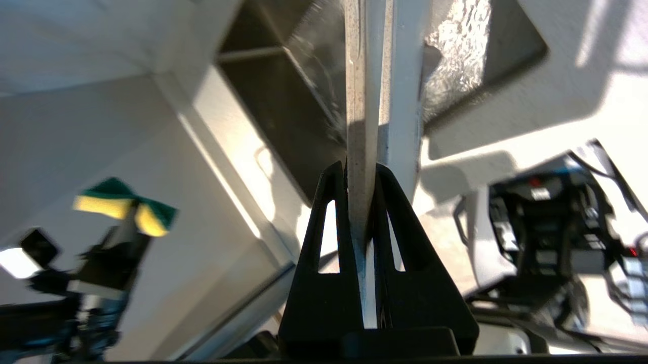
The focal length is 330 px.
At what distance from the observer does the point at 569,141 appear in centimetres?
35.4

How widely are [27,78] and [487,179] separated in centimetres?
89.4

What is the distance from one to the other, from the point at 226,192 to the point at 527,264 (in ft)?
2.981

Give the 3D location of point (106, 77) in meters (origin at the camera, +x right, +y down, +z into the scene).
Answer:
(-0.543, -0.266, 0.801)

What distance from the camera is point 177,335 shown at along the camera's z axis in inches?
26.46

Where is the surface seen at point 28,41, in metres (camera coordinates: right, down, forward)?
(-0.546, -0.264, 0.594)

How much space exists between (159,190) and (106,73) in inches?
12.56

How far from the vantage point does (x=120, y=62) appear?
78.5 cm

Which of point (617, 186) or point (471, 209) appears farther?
point (471, 209)

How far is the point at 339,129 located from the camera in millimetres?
845

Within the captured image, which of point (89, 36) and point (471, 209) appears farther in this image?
point (471, 209)

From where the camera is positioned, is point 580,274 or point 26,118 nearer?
point 26,118

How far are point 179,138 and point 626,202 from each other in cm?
119.2

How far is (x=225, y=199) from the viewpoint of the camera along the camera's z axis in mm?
878

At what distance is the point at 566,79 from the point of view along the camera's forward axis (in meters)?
0.334

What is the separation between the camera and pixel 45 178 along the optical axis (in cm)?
65.4

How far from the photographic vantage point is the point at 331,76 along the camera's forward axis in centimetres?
79.8

